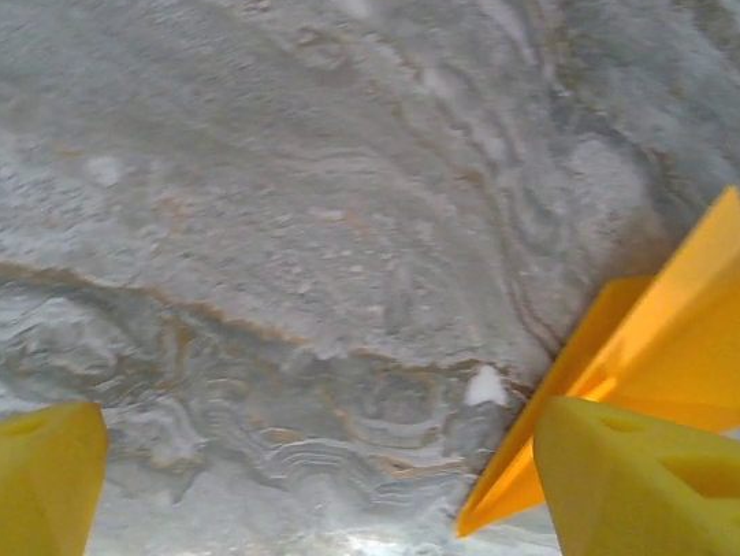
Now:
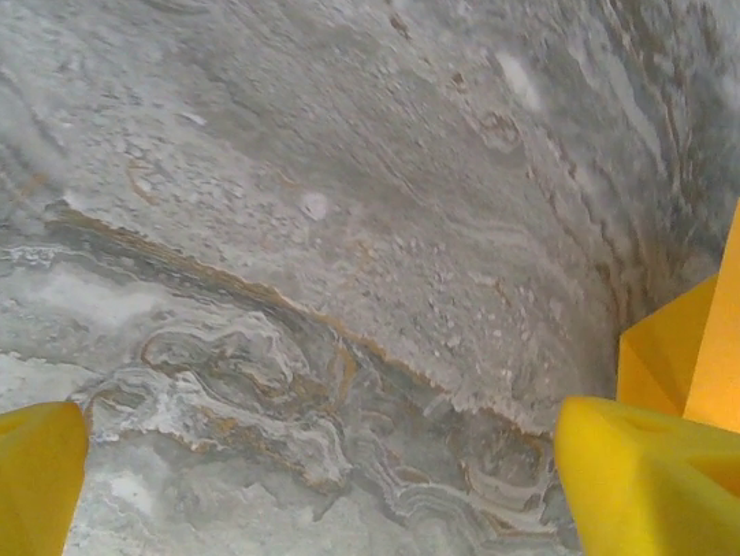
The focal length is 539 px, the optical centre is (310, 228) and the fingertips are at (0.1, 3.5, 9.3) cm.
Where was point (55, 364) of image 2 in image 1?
out of view
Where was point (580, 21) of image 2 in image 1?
out of view
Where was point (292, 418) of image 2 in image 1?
[124, 402]
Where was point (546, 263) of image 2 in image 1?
[402, 183]
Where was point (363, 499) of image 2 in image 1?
[227, 470]
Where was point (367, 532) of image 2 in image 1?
[239, 502]
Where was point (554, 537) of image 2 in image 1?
[461, 467]
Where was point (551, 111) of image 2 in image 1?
[381, 13]
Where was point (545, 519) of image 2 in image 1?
[447, 450]
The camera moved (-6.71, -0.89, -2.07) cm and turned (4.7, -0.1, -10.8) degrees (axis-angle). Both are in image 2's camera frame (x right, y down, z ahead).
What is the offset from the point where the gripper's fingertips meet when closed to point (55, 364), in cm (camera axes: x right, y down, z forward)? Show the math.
Same point in image 1: out of view, so can't triangulate
Depth by eye ≈ 16.8 cm
Right of the camera = (x - centre x) * depth / focal length = (55 - 310) * 16.8 / 539 = -7.9 cm
Down from the camera = (y - centre y) * depth / focal length = (364 - 228) * 16.8 / 539 = 4.2 cm
From the fingertips = (right, down, depth) - fingertips = (-7.9, 4.2, 16.8) - (0.1, 3.5, 9.3) = (-8.0, 0.7, 7.5) cm
Between the fingers? no
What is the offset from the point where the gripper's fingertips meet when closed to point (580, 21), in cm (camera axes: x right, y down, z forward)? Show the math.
Same point in image 1: out of view, so can't triangulate
Depth by eye ≈ 25.3 cm
Right of the camera ≈ 12.9 cm
Down from the camera ≈ -9.8 cm
From the fingertips = (right, down, depth) - fingertips = (12.9, -9.8, 25.3) - (0.1, 3.5, 9.3) = (12.8, -13.3, 16.0) cm
Between the fingers? no
